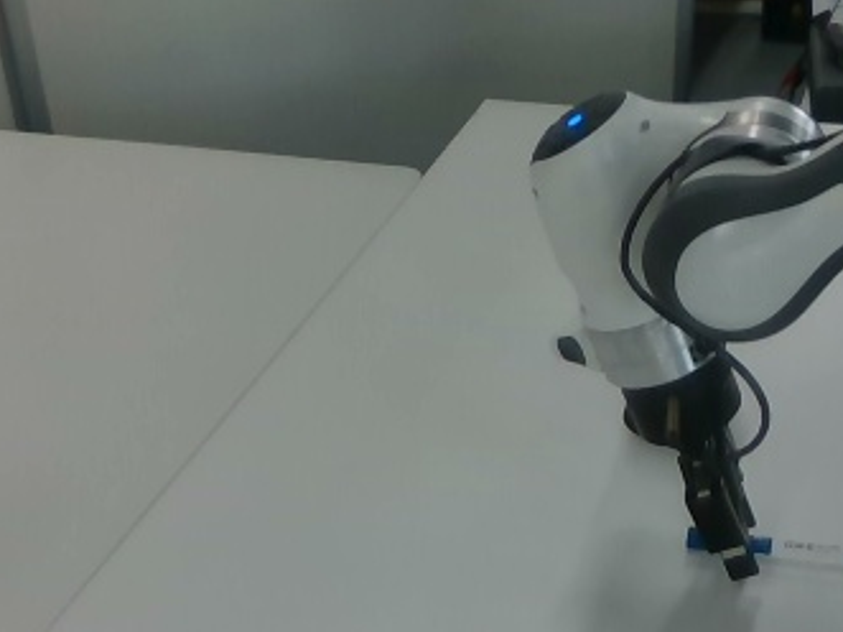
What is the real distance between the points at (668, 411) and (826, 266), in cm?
19.8
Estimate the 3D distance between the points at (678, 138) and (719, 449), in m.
0.232
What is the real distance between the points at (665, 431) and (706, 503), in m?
0.056
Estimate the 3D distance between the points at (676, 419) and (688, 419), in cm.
0.8
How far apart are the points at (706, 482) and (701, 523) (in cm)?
2.9
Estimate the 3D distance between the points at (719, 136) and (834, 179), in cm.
10.9
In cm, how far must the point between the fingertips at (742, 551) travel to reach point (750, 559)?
3.8
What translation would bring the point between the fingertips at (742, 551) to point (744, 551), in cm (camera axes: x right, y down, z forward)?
-0.7, -0.1, -4.1
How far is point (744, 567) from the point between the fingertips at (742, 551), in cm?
4.4
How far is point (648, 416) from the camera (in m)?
1.060
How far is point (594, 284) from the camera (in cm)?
100.2
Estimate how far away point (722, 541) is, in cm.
108.0
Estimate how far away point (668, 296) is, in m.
0.904
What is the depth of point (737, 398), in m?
1.065
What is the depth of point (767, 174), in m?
0.873
